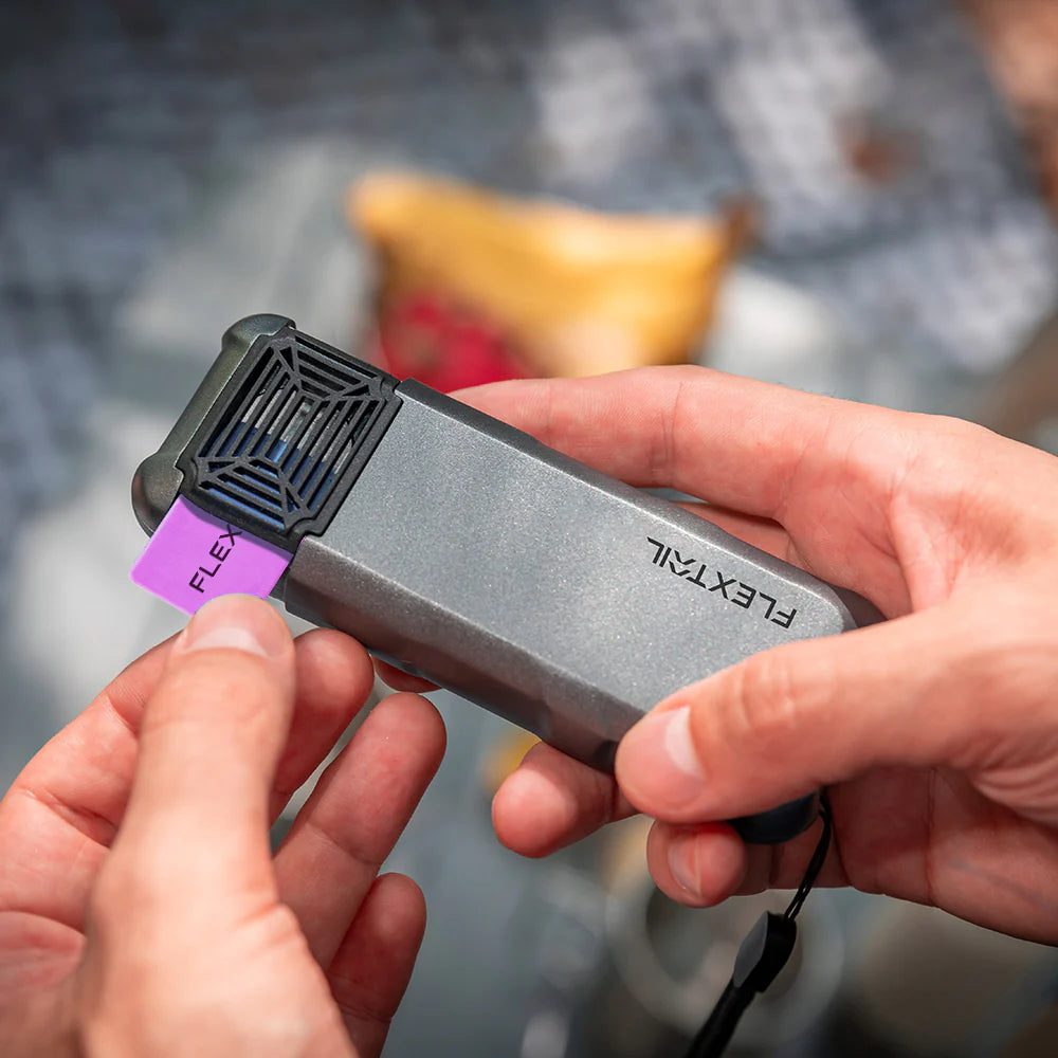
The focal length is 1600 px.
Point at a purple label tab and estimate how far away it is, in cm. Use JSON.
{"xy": [205, 560], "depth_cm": 28.1}
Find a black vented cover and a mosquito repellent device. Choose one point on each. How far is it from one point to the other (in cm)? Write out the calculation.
Black vented cover: pixel (287, 436), depth ≈ 28.4 cm
Mosquito repellent device: pixel (460, 548), depth ≈ 27.7 cm
Difference across the image ≈ 3.7 cm
Depth difference = 28.4 − 27.7 = 0.7 cm
Straight-line distance = √(difference across the image² + depth difference²) = √(3.7² + 0.7²) = 3.8 cm
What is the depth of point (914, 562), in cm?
28.9
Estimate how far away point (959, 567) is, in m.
0.28
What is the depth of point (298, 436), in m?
0.28
